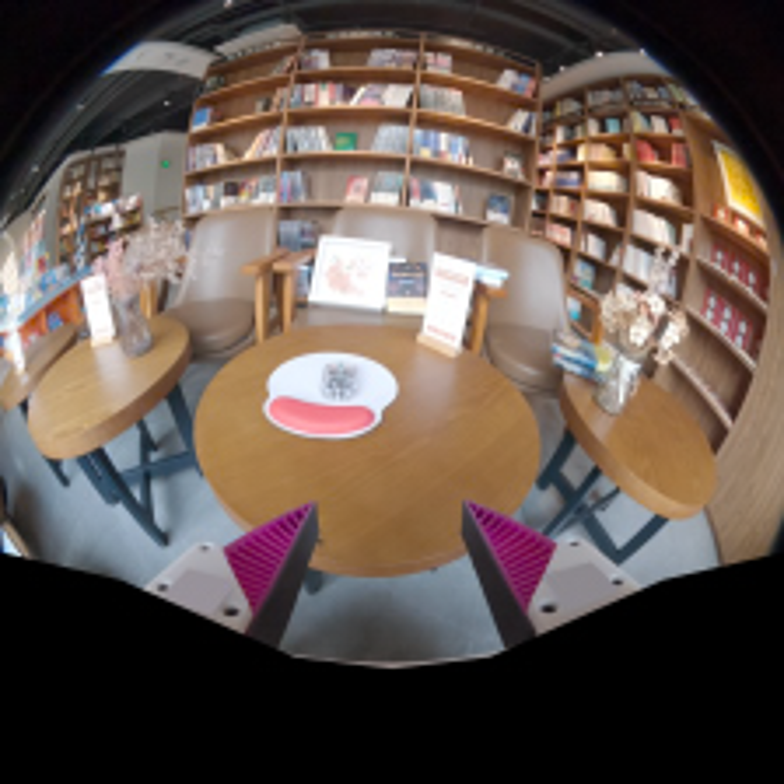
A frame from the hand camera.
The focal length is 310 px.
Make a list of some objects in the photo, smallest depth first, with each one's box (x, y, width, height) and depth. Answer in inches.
red sausage: [270, 396, 104, 38], 17.5 in
glass vase: [595, 350, 49, 66], 21.3 in
white plate: [262, 354, 137, 87], 22.1 in
white sign stand: [416, 252, 60, 105], 25.9 in
framed picture: [308, 234, 84, 78], 45.7 in
brown leather chair: [164, 210, 112, 150], 45.7 in
brown leather chair: [483, 228, 84, 168], 49.1 in
stack of books: [371, 126, 39, 28], 59.8 in
stack of books: [413, 130, 59, 34], 59.9 in
stack of books: [276, 172, 32, 31], 68.0 in
stack of books: [371, 172, 31, 34], 68.9 in
stack of books: [410, 178, 52, 36], 69.4 in

